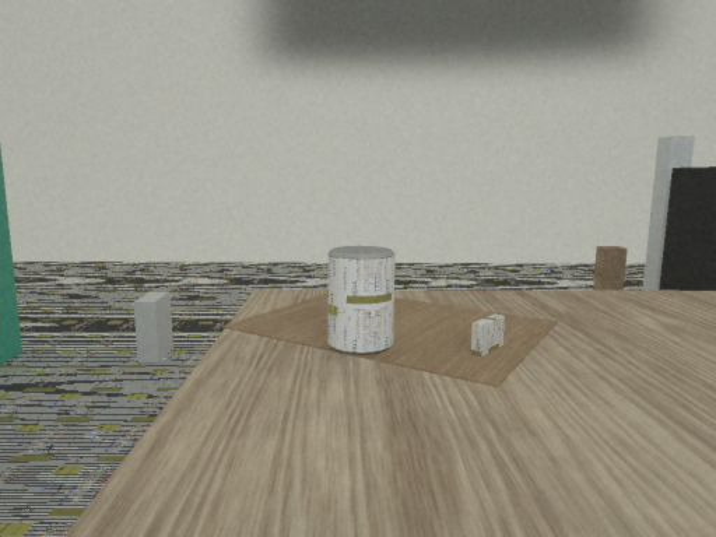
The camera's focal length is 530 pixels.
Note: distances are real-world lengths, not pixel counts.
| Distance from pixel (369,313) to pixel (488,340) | 13cm |
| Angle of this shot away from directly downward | 80 degrees |
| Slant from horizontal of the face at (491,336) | 90 degrees |
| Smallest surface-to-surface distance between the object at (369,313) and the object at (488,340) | 9cm |
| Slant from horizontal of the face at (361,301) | 90 degrees |
